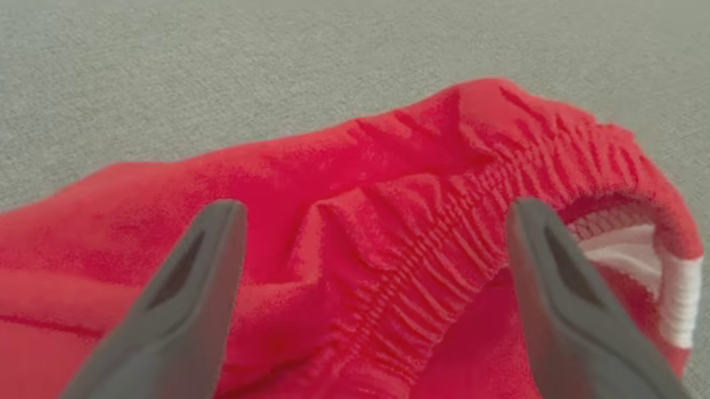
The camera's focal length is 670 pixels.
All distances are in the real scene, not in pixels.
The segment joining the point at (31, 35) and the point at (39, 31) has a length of 0.5 cm.
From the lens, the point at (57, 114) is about 25.7 cm away.
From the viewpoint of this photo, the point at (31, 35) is 29.6 cm away.
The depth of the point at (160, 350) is 8.0 cm.
